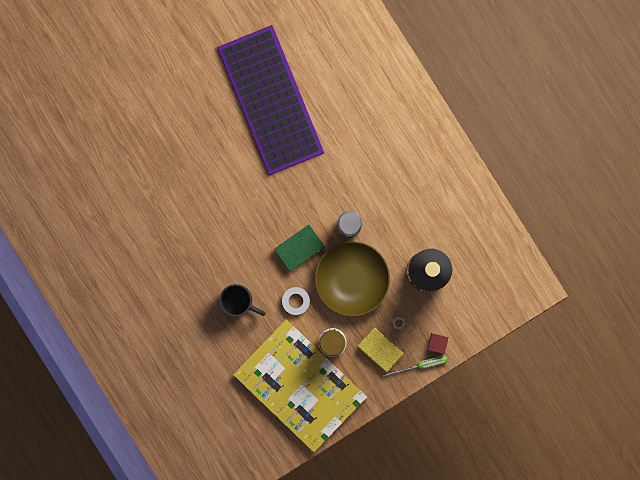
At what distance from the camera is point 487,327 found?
5.072m

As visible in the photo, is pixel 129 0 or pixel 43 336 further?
pixel 129 0

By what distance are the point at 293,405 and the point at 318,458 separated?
97.4 centimetres

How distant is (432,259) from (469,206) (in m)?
0.315

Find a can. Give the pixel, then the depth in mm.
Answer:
(349, 224), 4945 mm

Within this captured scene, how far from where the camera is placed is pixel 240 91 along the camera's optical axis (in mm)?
5071

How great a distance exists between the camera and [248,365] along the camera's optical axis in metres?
5.049

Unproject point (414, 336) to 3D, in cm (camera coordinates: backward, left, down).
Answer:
(-507.2, -20.5, 20.9)

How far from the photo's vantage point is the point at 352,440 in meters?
5.998

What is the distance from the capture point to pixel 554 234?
19.718 ft

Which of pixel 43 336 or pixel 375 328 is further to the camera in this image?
pixel 375 328

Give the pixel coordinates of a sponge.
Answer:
[380, 349]

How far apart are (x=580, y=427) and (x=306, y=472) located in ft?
2.334

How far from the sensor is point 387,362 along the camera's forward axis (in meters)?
5.041

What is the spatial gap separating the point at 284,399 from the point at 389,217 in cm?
45.5

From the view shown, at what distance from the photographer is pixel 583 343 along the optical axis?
19.692 ft

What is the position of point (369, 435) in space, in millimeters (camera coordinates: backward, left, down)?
(-5998, -127, 501)

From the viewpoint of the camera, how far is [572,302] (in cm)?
600.5

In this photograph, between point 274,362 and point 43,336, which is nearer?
point 43,336
